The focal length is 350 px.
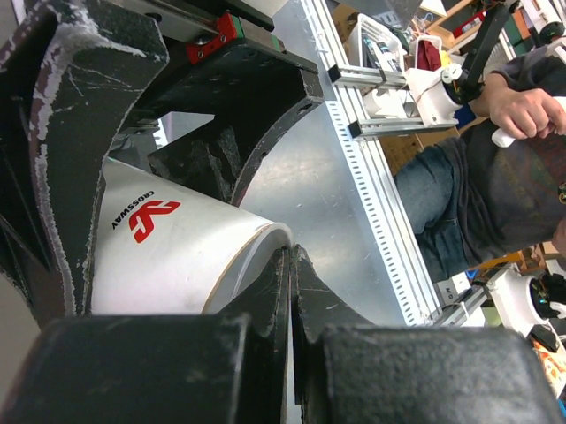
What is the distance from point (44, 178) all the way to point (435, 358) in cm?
9.1

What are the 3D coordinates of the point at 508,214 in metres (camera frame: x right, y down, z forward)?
(0.550, 0.004, 0.850)

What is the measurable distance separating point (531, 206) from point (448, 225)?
0.622 ft

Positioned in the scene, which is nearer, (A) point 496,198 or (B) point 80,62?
(B) point 80,62

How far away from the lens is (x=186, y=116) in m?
0.483

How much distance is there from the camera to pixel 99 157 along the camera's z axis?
0.296ft

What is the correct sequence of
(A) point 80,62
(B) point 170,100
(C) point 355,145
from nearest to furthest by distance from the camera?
(A) point 80,62 → (B) point 170,100 → (C) point 355,145

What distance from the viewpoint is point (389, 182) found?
73.8 centimetres

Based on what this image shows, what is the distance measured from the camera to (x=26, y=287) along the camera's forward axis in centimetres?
12.0

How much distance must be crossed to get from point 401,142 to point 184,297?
2036mm

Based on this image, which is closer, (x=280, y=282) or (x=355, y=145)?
(x=280, y=282)

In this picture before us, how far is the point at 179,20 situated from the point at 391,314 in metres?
0.621

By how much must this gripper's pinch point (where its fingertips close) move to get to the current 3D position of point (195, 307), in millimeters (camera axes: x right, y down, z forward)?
(-27, 8, -51)

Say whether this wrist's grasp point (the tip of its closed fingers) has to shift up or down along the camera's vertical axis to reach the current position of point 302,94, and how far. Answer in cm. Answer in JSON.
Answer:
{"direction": "up", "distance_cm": 6.6}

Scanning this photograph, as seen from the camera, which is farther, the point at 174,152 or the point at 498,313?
the point at 498,313

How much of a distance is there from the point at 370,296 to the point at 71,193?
574mm

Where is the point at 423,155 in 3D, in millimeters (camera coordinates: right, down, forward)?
(375, -157, 953)

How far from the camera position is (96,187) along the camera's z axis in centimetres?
9.6

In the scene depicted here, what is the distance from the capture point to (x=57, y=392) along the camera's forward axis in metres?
0.030

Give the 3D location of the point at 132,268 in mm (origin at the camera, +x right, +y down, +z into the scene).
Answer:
(-49, 18, 109)

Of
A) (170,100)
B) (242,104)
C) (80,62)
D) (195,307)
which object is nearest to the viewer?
(80,62)

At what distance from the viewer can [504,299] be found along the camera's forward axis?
2.504 feet

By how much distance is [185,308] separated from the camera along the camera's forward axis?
0.100 m

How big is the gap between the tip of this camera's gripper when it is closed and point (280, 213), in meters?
0.389

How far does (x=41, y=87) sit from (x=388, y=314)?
0.634 m

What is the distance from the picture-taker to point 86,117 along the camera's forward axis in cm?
7.7

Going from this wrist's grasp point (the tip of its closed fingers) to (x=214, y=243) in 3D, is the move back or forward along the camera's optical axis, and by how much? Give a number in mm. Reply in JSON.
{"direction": "back", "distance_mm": 42}
